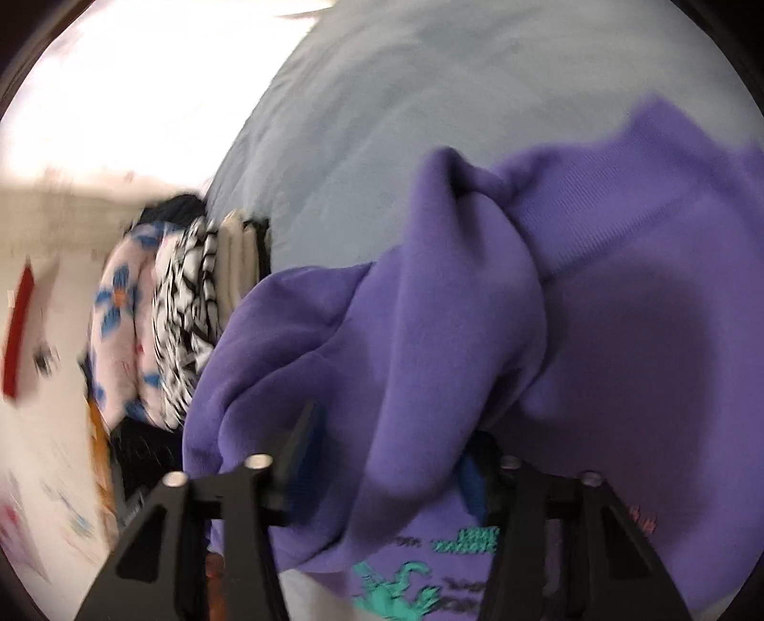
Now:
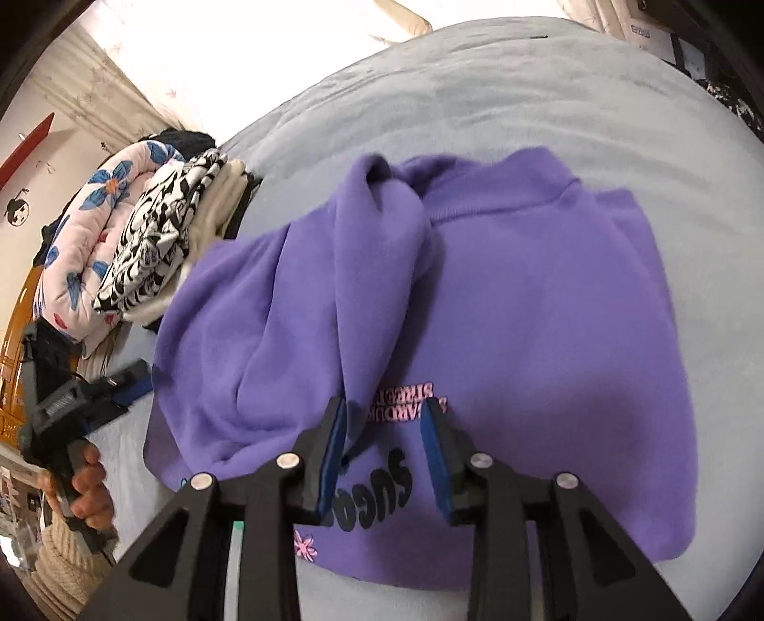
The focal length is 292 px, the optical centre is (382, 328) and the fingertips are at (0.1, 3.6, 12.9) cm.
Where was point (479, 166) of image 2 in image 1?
[590, 148]
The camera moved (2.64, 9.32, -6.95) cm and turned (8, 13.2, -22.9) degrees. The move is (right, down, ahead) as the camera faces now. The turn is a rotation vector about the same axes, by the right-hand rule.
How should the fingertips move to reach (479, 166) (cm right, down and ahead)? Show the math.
Same point in image 1: (590, 148)
Lens distortion: too large to triangulate
Depth by eye ≈ 19.0 cm
Right of the camera ≈ 7.4 cm
Down from the camera ≈ -12.4 cm
From the fingertips = (right, down, depth) − fingertips = (7.4, -12.4, 19.0) − (0.1, 3.6, 12.9) = (7.3, -16.0, 6.1) cm
Between the fingers? no
